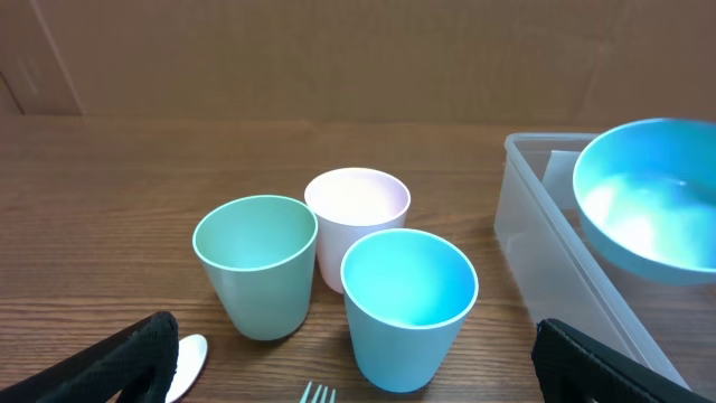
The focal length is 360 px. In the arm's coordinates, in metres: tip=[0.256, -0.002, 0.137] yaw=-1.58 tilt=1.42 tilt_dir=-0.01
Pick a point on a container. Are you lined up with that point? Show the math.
Container: pixel (630, 317)
Spot straight below the gripper: below the image
Gap right in the image ~ 0.136 m
Gap up in the image ~ 0.055 m
Image right, in the arm's axes = (cos(yaw), sin(yaw)) = (cos(-1.58), sin(-1.58)) = (-0.009, -1.000)
Image up, in the arm's axes = (-sin(yaw), cos(yaw)) = (1.000, -0.009)
Move = gap right * image right + gap up * image up = 0.136 * (-0.009, -1.000) + 0.055 * (1.000, -0.009) = (0.054, -0.136) m
Goal = tip + move = (0.256, -0.002) + (0.054, -0.136) = (0.310, -0.138) m
Length of the move = sqrt(0.054**2 + (-0.136)**2) = 0.146 m
Lined up (within 0.02 m)? 0.146 >= 0.02, so no
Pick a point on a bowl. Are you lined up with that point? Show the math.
Bowl: pixel (644, 168)
Spot straight below the gripper: below the image
Gap right in the image ~ 0.229 m
Gap up in the image ~ 0.193 m
Image right, in the arm's axes = (cos(yaw), sin(yaw)) = (cos(-1.58), sin(-1.58)) = (-0.009, -1.000)
Image up, in the arm's axes = (-sin(yaw), cos(yaw)) = (1.000, -0.009)
Move = gap right * image right + gap up * image up = 0.229 * (-0.009, -1.000) + 0.193 * (1.000, -0.009) = (0.191, -0.231) m
Goal = tip + move = (0.256, -0.002) + (0.191, -0.231) = (0.447, -0.233) m
Length of the move = sqrt(0.191**2 + (-0.231)**2) = 0.300 m
Lined up (within 0.02 m)? 0.300 >= 0.02, so no
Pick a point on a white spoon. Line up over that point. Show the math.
White spoon: pixel (192, 345)
Spot straight below the gripper: below the image
Gap right in the image ~ -0.110 m
Gap up in the image ~ 0.090 m
Image right, in the arm's axes = (cos(yaw), sin(yaw)) = (cos(-1.58), sin(-1.58)) = (-0.009, -1.000)
Image up, in the arm's axes = (-sin(yaw), cos(yaw)) = (1.000, -0.009)
Move = gap right * image right + gap up * image up = -0.110 * (-0.009, -1.000) + 0.090 * (1.000, -0.009) = (0.091, 0.109) m
Goal = tip + move = (0.256, -0.002) + (0.091, 0.109) = (0.347, 0.107) m
Length of the move = sqrt(0.091**2 + 0.109**2) = 0.142 m
Lined up before the move (within 0.02 m)? 0.142 >= 0.02, so no
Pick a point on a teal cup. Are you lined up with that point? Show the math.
Teal cup: pixel (254, 235)
Spot straight below the gripper: below the image
Gap right in the image ~ -0.076 m
Gap up in the image ~ 0.152 m
Image right, in the arm's axes = (cos(yaw), sin(yaw)) = (cos(-1.58), sin(-1.58)) = (-0.009, -1.000)
Image up, in the arm's axes = (-sin(yaw), cos(yaw)) = (1.000, -0.009)
Move = gap right * image right + gap up * image up = -0.076 * (-0.009, -1.000) + 0.152 * (1.000, -0.009) = (0.153, 0.075) m
Goal = tip + move = (0.256, -0.002) + (0.153, 0.075) = (0.409, 0.073) m
Length of the move = sqrt(0.153**2 + 0.075**2) = 0.170 m
Lined up (within 0.02 m)? 0.170 >= 0.02, so no
